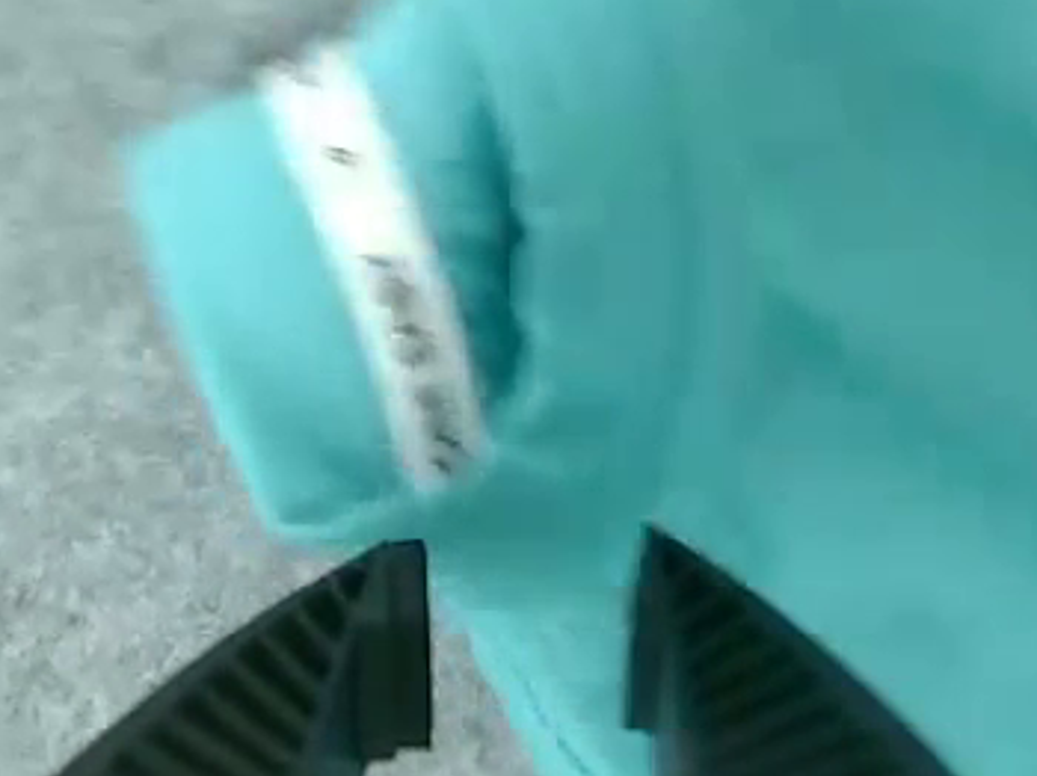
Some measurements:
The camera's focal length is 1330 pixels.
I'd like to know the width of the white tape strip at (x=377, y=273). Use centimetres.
around 1.1cm
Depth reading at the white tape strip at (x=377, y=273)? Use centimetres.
around 14.7cm
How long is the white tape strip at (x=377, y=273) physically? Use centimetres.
around 5.1cm
